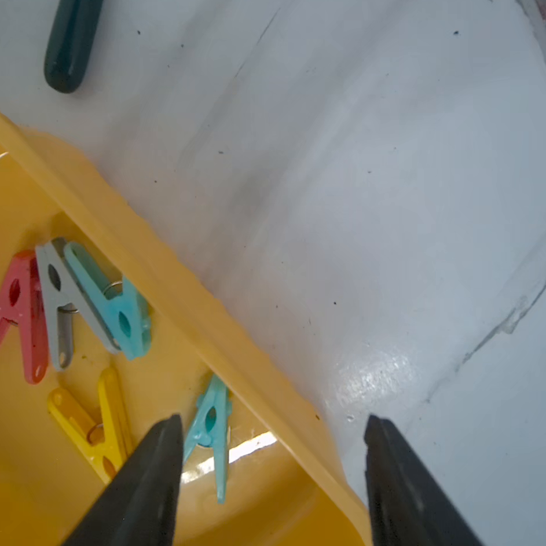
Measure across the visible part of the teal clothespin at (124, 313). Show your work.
True span ≈ 5.2 cm
Edges: (85, 248), (147, 351)
Span in pixels = √((147 - 85)² + (351 - 248)²) = 120 px
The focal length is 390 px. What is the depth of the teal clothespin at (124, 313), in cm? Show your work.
Distance = focal length · true span / span in pixels = 390 · 5.2 / 120 = 16.9 cm
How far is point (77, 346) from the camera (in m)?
0.187
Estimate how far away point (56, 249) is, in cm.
16.9
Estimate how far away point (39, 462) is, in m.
0.195
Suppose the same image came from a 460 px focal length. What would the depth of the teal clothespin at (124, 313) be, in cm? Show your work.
Distance = focal length · true span / span in pixels = 460 · 5.2 / 120 = 19.9 cm
